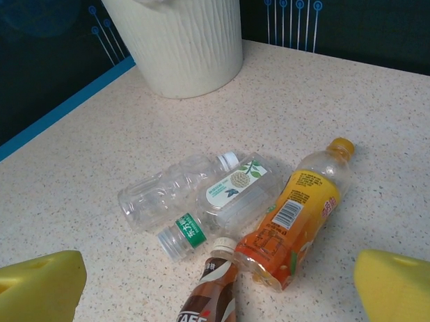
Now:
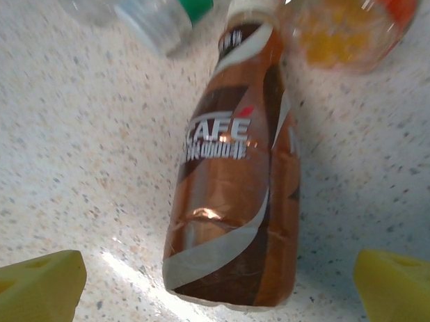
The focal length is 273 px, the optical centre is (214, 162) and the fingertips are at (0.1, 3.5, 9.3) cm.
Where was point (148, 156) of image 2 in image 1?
[156, 320]
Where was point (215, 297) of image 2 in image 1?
out of view
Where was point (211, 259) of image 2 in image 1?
out of view
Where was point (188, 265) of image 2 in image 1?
out of view
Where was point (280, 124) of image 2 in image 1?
[222, 321]
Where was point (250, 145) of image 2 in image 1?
out of view
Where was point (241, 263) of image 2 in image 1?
out of view
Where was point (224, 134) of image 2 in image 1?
out of view
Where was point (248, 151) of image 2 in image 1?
out of view
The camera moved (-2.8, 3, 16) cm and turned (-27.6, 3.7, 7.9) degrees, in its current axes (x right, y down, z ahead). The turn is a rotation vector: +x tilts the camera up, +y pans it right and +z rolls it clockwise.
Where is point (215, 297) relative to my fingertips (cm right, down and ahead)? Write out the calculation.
In image 1: out of view, so can't triangulate
Depth by eye ~ 9.6 cm
Right of the camera = (x - centre x) * depth / focal length = (215 - 214) * 9.6 / 273 = 0.0 cm
Down from the camera = (y - centre y) * depth / focal length = (297 - 162) * 9.6 / 273 = 4.7 cm
Offset = (right, down, depth) - fingertips = (0.0, 4.7, 9.6) - (0.1, 3.5, 9.3) = (-0.1, 1.2, 0.3) cm
Between the fingers? maybe
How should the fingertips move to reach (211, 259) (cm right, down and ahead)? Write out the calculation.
In image 1: out of view, so can't triangulate
Depth by eye ~ 9.8 cm
Right of the camera = (x - centre x) * depth / focal length = (211 - 214) * 9.8 / 273 = -0.1 cm
Down from the camera = (y - centre y) * depth / focal length = (259 - 162) * 9.8 / 273 = 3.5 cm
Offset = (right, down, depth) - fingertips = (-0.1, 3.5, 9.8) - (0.1, 3.5, 9.3) = (-0.2, 0.0, 0.5) cm
Between the fingers? yes
